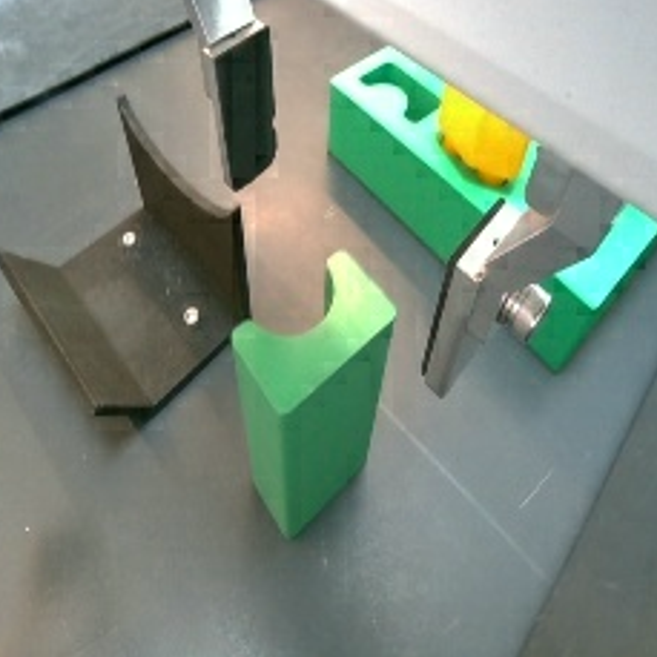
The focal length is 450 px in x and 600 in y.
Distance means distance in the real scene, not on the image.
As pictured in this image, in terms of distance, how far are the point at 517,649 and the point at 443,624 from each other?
36 millimetres

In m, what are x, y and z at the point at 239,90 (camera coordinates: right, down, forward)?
(-0.028, -0.056, 0.139)

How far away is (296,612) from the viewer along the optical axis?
0.714ft

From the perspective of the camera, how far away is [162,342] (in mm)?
281

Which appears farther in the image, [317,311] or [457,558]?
[317,311]

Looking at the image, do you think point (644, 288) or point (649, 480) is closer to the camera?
point (649, 480)

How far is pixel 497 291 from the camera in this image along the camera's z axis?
4.26 inches

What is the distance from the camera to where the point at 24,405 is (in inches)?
10.34

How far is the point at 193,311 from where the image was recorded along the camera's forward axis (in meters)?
0.285

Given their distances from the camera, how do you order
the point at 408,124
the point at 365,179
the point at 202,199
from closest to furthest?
the point at 202,199 → the point at 408,124 → the point at 365,179

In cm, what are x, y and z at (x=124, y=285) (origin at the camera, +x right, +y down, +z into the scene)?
(-13.9, -2.2, 30.1)

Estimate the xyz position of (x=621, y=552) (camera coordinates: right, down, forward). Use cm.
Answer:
(14.1, 8.1, 21.6)

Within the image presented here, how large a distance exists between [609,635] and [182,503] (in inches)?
8.18

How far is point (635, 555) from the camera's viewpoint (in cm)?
21.1

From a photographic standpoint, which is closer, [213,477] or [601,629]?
[601,629]

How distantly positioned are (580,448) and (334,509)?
0.496 feet

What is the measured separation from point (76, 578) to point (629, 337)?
0.358m

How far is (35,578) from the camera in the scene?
0.715ft

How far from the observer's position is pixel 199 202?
26.7 cm

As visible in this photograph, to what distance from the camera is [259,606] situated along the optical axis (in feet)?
0.716

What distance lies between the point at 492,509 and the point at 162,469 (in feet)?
0.608

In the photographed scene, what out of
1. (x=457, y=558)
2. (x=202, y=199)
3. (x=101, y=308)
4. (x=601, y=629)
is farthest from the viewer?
(x=101, y=308)

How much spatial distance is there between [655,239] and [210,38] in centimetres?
31.5
